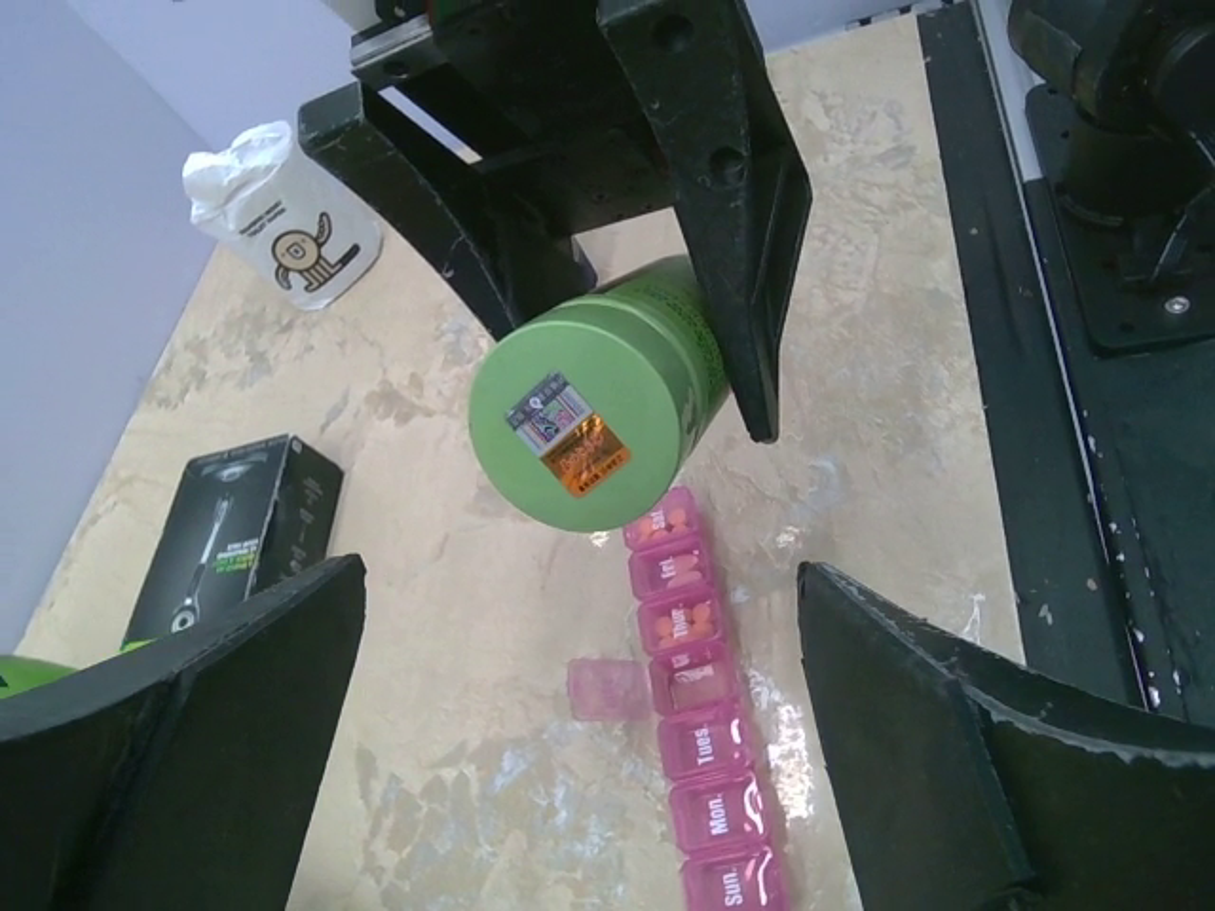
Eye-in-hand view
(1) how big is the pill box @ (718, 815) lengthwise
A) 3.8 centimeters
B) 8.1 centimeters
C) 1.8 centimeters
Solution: A) 3.8 centimeters
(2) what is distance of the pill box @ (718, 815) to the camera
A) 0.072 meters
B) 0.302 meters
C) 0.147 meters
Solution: B) 0.302 meters
